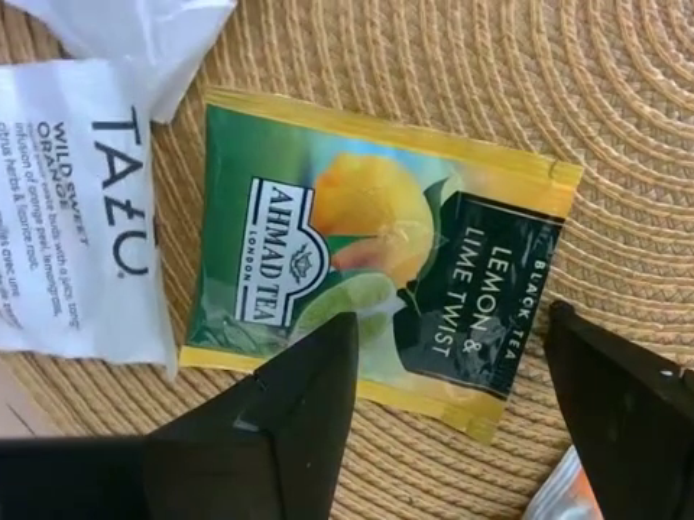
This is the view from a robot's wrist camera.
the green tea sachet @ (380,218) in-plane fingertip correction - 1.8 cm left, then 2.9 cm up
